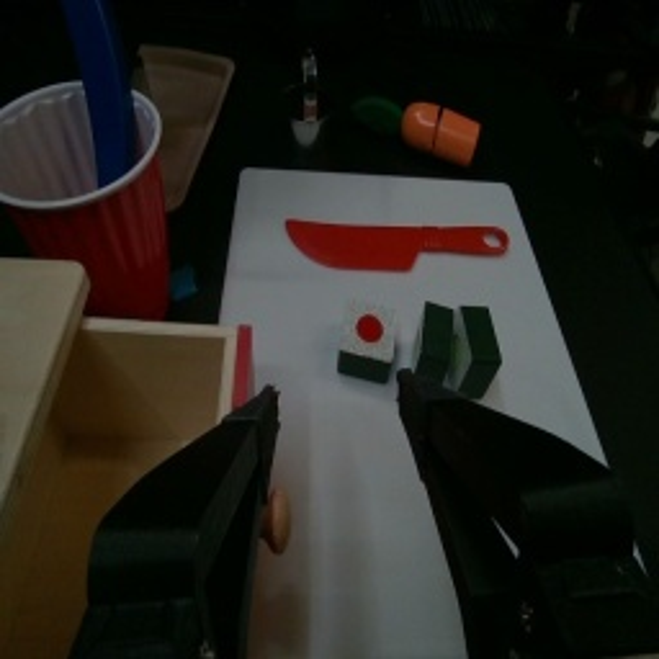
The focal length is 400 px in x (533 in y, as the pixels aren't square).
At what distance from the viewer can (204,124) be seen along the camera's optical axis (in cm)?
37.4

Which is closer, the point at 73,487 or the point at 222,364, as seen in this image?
the point at 222,364

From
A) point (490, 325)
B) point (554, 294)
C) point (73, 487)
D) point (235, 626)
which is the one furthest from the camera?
point (554, 294)

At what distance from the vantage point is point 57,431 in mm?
207

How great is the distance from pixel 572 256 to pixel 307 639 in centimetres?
29.4

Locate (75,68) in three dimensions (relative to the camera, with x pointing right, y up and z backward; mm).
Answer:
(-272, 211, -419)

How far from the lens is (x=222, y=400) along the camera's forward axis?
155 mm

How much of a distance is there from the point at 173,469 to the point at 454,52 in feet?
1.675

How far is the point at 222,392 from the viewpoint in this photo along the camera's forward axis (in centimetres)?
15.7

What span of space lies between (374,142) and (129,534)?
0.357 metres

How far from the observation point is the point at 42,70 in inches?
16.29

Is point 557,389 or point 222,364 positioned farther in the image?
point 557,389

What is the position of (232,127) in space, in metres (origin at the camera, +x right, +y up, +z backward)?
(-0.094, 0.147, -0.380)

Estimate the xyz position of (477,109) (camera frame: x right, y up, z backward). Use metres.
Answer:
(0.156, 0.177, -0.420)

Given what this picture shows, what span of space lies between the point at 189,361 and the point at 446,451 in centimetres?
12.0

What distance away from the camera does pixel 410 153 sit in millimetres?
374

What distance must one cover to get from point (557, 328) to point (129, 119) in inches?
11.85

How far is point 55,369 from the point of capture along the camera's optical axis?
0.479 feet

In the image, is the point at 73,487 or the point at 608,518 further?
the point at 73,487

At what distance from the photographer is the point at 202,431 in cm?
21.6

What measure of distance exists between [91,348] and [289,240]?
16.8 centimetres

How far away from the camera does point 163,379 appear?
0.611 feet

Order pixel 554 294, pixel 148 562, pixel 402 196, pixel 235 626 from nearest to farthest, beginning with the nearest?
pixel 148 562 < pixel 235 626 < pixel 554 294 < pixel 402 196
